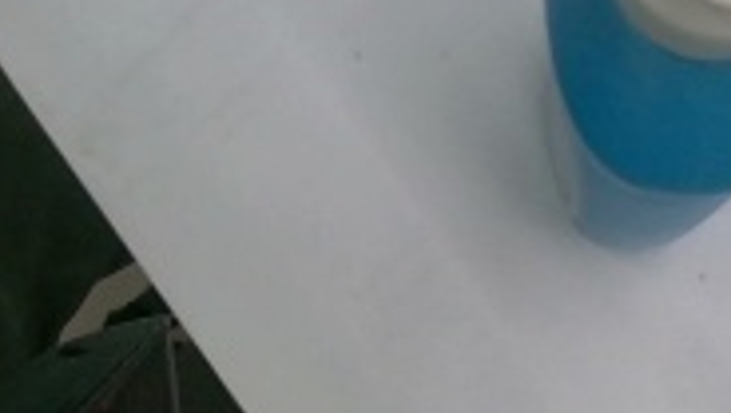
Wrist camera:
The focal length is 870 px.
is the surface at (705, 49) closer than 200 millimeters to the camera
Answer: Yes
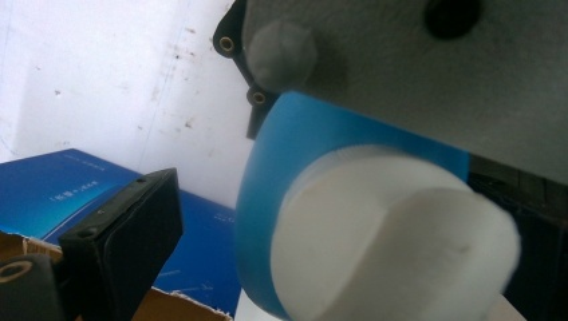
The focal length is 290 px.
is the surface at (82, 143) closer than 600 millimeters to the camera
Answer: Yes
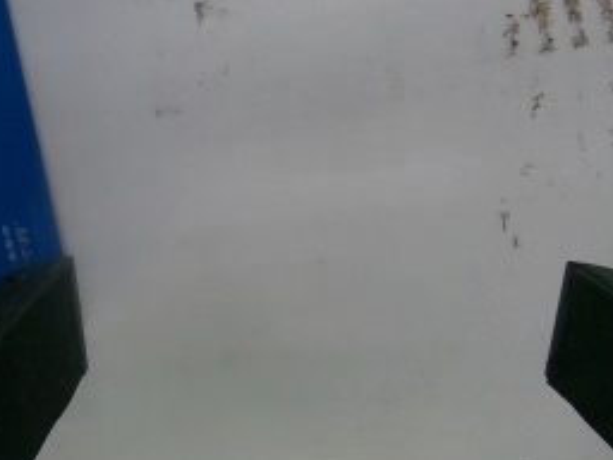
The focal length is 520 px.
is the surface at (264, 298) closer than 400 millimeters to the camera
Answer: Yes
